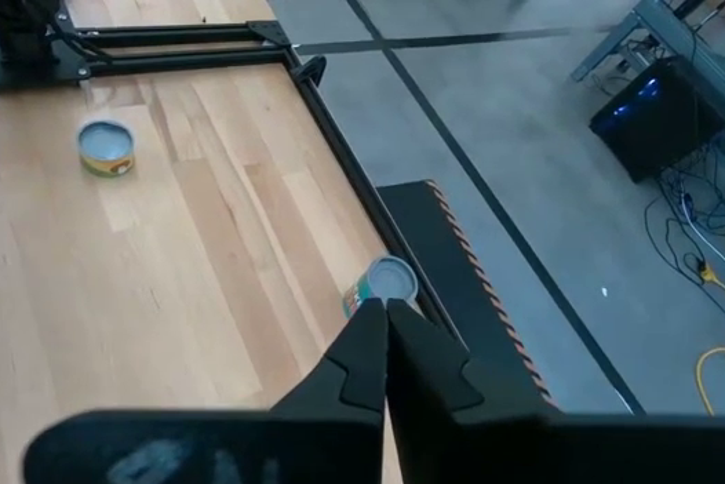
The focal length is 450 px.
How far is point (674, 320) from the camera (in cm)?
211.1
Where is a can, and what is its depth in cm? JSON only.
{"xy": [387, 281], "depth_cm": 52.5}
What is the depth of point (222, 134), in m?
0.65
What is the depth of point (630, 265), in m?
2.20
